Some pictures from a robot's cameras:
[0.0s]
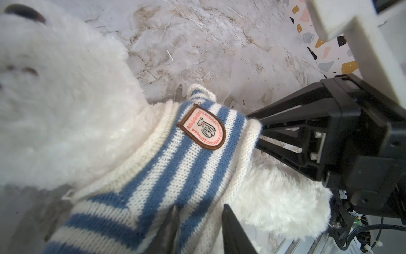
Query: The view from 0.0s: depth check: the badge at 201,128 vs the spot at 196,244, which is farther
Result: the badge at 201,128
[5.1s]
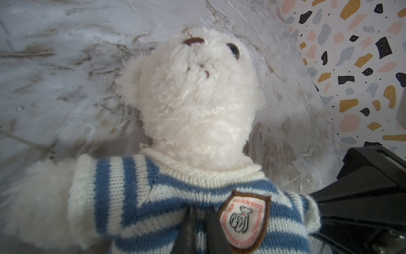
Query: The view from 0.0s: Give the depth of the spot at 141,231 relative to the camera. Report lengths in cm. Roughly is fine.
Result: 8 cm
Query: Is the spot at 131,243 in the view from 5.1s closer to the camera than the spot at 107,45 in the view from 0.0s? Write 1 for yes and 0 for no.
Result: 1
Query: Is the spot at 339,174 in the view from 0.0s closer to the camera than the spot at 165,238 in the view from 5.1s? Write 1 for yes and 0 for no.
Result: 0
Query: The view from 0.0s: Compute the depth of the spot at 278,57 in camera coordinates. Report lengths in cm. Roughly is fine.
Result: 36 cm
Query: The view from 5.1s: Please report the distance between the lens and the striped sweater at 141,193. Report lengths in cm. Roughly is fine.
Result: 8 cm
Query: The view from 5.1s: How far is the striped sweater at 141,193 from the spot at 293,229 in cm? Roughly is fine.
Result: 10 cm
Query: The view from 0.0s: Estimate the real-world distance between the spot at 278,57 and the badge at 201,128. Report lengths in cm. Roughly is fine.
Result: 37 cm
